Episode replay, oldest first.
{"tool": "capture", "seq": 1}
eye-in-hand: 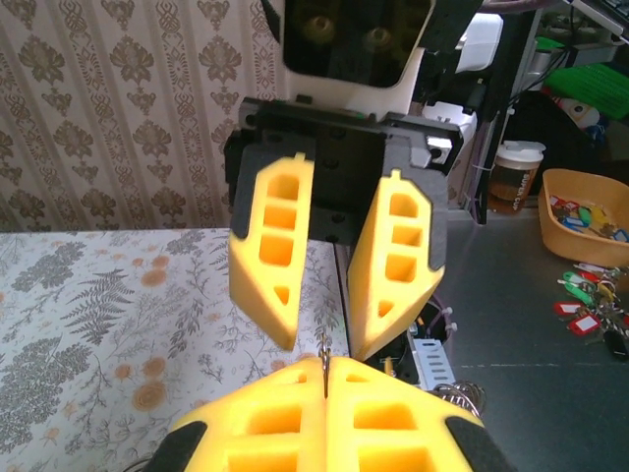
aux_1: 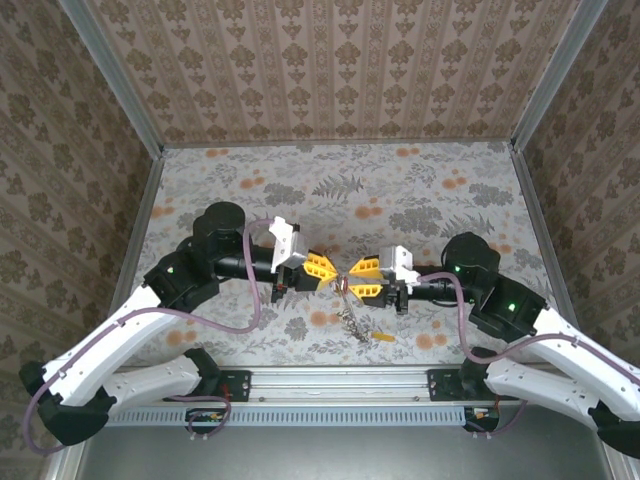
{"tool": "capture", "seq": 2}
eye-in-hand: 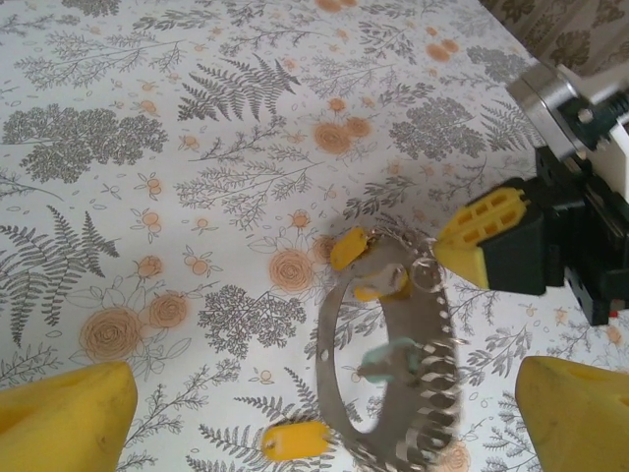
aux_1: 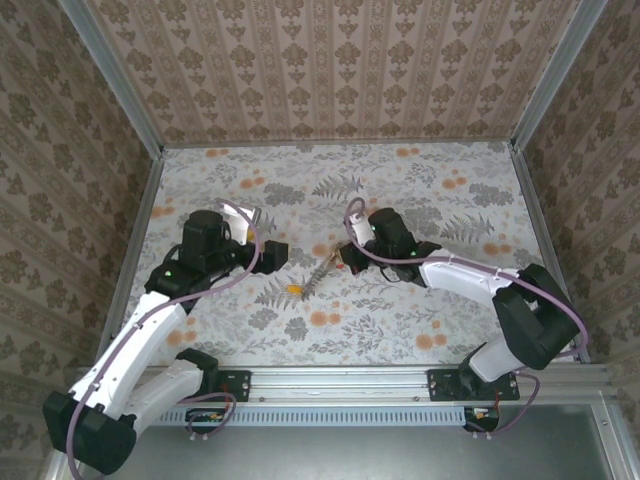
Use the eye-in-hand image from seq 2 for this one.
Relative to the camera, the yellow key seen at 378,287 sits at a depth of 27 centimetres.
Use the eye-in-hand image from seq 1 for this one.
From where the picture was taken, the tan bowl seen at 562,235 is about 66 centimetres away.
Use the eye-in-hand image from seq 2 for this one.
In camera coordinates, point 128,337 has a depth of 28 centimetres.
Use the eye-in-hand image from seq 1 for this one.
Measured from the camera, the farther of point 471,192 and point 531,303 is point 471,192.
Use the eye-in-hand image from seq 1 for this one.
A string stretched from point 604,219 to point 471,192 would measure 28 centimetres.
